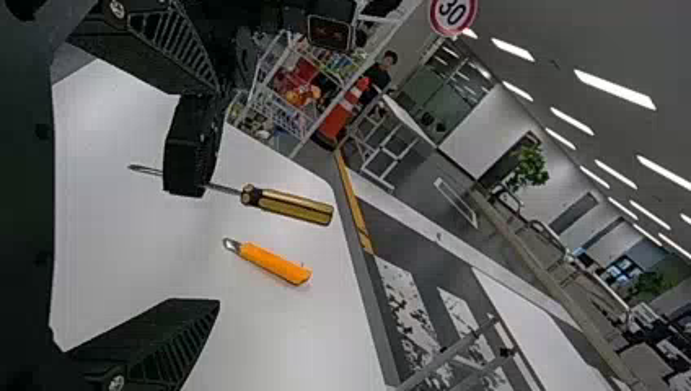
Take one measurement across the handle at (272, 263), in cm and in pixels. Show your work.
True size ≈ 11.7 cm
Opposite edges: (241, 249), (307, 279)
Apparent size = √((307 - 241)² + (279 - 249)²) = 72 px
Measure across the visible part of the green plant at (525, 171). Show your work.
True size ≈ 73.2 cm
Opposite edges: (520, 149), (528, 184)
Apparent size = √((528 - 520)² + (184 - 149)²) = 36 px
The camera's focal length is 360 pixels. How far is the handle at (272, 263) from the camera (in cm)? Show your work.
Distance from the camera = focal length × true size / apparent size = 360 × 11.7 / 72 = 58.5 cm
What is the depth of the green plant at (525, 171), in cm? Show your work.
Distance from the camera = focal length × true size / apparent size = 360 × 73.2 / 36 = 732.0 cm
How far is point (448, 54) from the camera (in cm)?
679.0
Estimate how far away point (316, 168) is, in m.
3.14
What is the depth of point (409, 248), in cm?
315.7
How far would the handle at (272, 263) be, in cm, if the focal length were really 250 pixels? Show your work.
Distance from the camera = focal length × true size / apparent size = 250 × 11.7 / 72 = 40.6 cm
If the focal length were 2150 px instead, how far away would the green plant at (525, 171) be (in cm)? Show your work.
Distance from the camera = focal length × true size / apparent size = 2150 × 73.2 / 36 = 4371.7 cm
